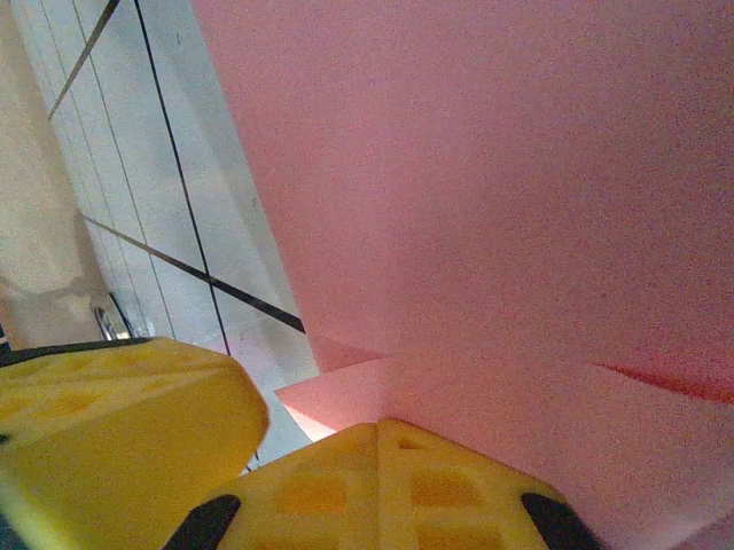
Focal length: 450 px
Query: Out of the surface at (483,131) and the surface at (92,273), which one is the farther away? Use a full sentence.
Result: When the surface at (483,131) and the surface at (92,273) are compared by camera distance, the farther is the surface at (92,273).
Query: Pick the farther one: the surface at (135,485) or the surface at (350,423). Use a full sentence.
Result: Of the surface at (135,485) and the surface at (350,423), the more distant from the viewpoint is the surface at (350,423).
Query: From this vantage point, how far off is the surface at (56,435)? Use a full sentence.
Result: The scene depth at the surface at (56,435) is 6.6 cm.
Query: Depth of the surface at (126,384) from the viewer? Use a full sentence.
Result: The camera is separated from the surface at (126,384) by 8.2 cm.
Query: Report the depth value at the surface at (711,190). Use a full sentence.
Result: The surface at (711,190) lies at roughly 3.9 cm from the camera.
